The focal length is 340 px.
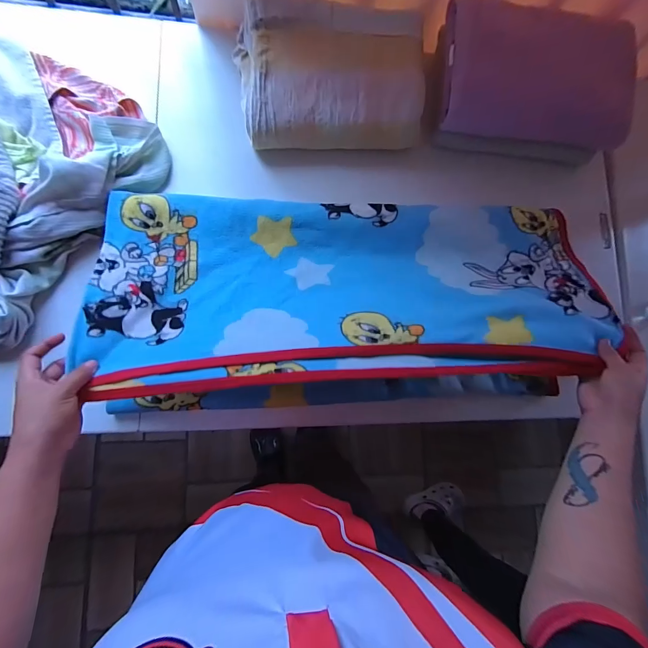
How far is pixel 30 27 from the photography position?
1.954 feet

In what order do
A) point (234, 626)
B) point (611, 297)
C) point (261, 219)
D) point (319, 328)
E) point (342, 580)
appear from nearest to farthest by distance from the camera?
point (234, 626), point (342, 580), point (319, 328), point (261, 219), point (611, 297)

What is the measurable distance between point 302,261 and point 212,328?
7.81 inches

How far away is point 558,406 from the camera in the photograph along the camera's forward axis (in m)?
0.607

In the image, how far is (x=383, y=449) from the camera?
1.247 meters

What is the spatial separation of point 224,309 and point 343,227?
0.252 metres

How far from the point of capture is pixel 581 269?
581mm

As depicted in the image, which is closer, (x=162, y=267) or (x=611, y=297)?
(x=162, y=267)

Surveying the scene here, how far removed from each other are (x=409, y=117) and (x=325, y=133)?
0.494 ft

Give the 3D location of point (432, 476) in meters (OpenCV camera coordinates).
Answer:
(0.419, 0.590, 1.307)

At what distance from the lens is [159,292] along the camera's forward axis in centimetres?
49.5

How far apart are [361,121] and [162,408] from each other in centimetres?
58.4

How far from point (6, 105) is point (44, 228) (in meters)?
0.239

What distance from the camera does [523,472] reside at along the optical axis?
3.976ft

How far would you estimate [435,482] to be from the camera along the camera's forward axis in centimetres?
129.9

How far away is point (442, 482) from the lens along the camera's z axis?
1.272m

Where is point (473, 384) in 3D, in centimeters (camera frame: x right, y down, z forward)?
(26.6, 10.7, 59.9)

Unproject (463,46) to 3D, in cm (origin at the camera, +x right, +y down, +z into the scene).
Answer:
(24.7, -49.0, 59.5)

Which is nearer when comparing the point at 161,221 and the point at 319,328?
the point at 319,328

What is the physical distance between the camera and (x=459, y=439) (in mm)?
1304

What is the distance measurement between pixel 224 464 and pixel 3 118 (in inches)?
43.54

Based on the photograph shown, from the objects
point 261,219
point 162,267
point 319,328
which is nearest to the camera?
point 319,328

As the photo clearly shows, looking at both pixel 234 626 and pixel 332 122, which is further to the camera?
pixel 332 122
